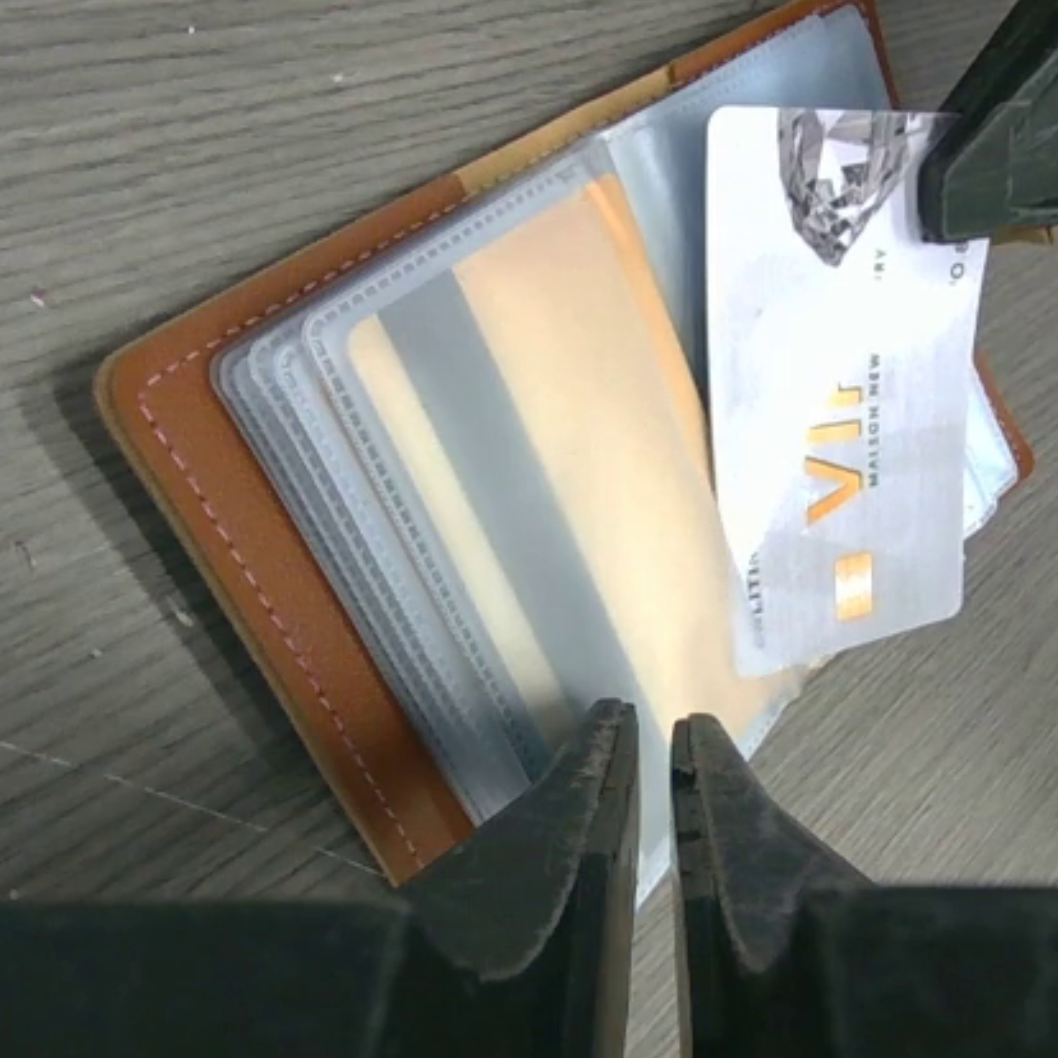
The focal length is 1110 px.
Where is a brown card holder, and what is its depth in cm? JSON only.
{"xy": [167, 415], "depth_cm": 11.2}
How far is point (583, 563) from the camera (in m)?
0.146
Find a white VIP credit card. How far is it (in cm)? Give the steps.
Position in the image: (836, 297)
Edges: (847, 113), (847, 647)
Size in the image = 647 - 113 = 534 px
True size ~ 8.5 cm
Distance from the camera = focal length * true size / size in the image = 1110 * 8.5 / 534 = 17.7 cm
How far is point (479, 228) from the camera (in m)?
0.133
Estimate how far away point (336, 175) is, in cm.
13.4
